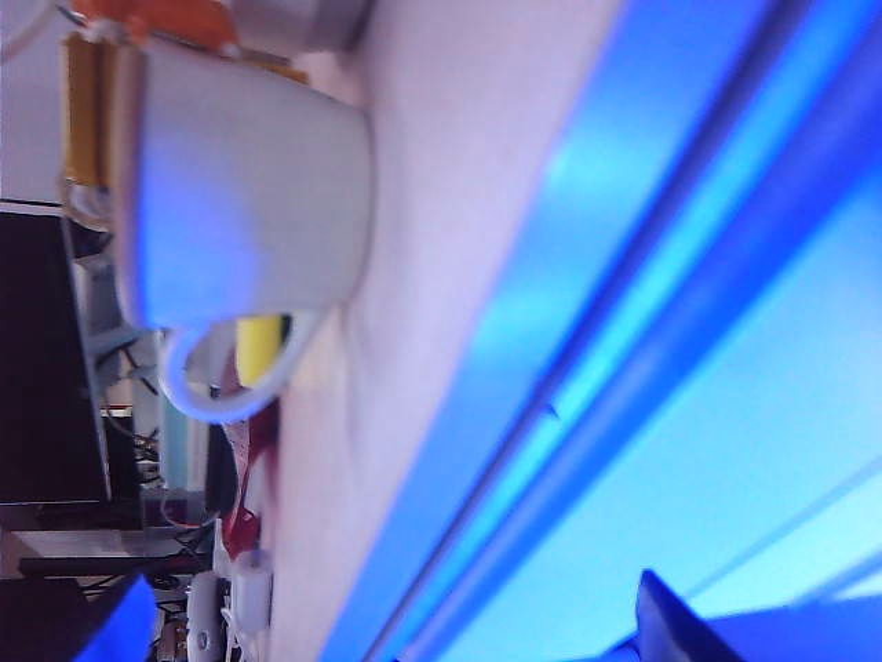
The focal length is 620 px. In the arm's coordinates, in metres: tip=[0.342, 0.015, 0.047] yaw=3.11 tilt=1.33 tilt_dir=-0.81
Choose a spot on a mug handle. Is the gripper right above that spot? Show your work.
Mug handle: pixel (258, 346)
Going straight down, the gripper lands at: (558, 566)
Gap right in the image: about -0.348 m
Gap up in the image: about 0.090 m
Image right, in the arm's axes = (cos(yaw), sin(yaw)) = (cos(3.11), sin(3.11)) = (-1.000, 0.032)
Image up, in the arm's axes = (-sin(yaw), cos(yaw)) = (-0.032, -1.000)
Move = gap right * image right + gap up * image up = -0.348 * (-1.000, 0.032) + 0.090 * (-0.032, -1.000) = (0.345, -0.101) m
Goal = tip + move = (0.342, 0.015) + (0.345, -0.101) = (0.687, -0.086) m
Distance to move = sqrt(0.345^2 + (-0.101)^2) = 0.359 m
Lined up (within 0.02 m)? 0.359 >= 0.02, so no
